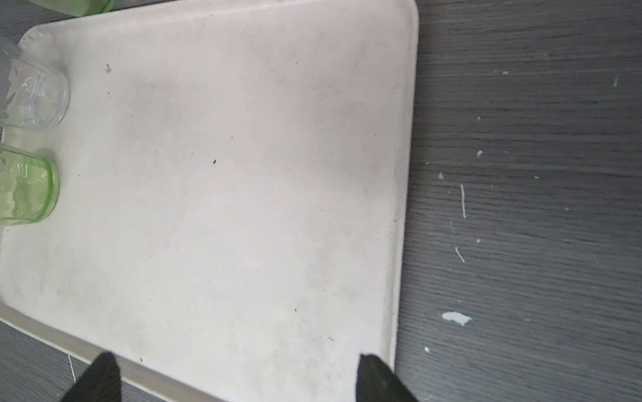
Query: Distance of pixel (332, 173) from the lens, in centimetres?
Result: 23.7 centimetres, roughly.
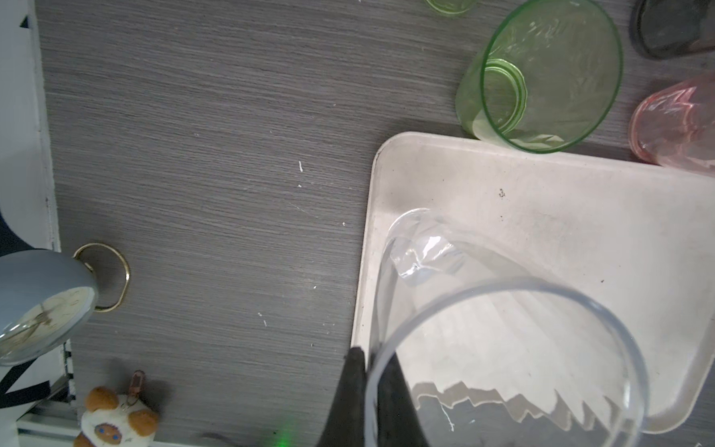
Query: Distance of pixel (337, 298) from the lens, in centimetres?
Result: 28.9 centimetres, roughly.
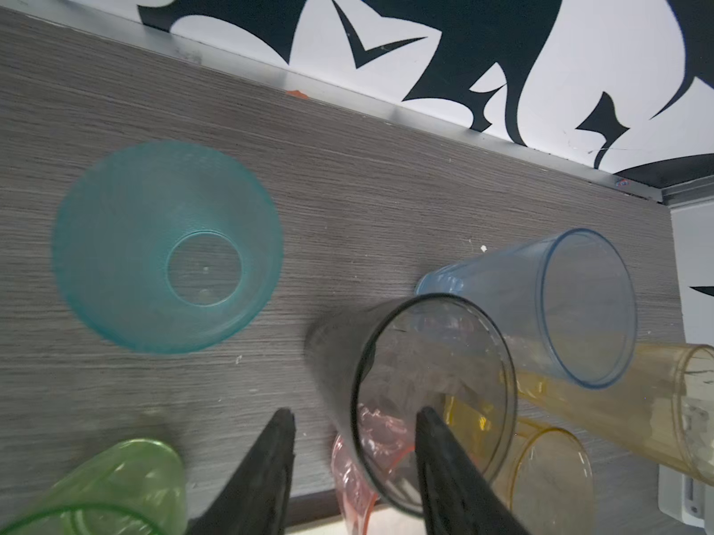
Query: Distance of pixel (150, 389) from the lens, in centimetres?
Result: 19.8 centimetres, roughly.
